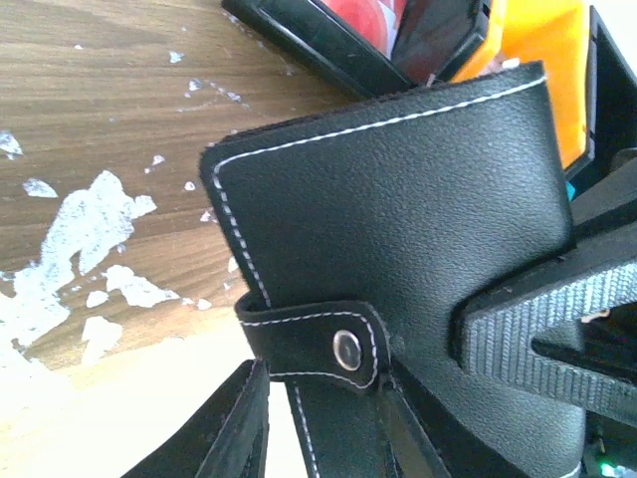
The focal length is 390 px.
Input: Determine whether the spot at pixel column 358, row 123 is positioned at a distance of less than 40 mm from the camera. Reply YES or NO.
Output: NO.
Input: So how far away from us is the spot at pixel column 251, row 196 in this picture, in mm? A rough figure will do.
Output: 78
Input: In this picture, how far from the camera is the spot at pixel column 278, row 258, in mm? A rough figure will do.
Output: 82
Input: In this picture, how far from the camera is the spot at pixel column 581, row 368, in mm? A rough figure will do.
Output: 83
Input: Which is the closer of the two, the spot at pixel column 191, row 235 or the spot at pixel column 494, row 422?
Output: spot at pixel column 494, row 422
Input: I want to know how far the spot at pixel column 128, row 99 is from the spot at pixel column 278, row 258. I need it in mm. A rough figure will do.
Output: 135
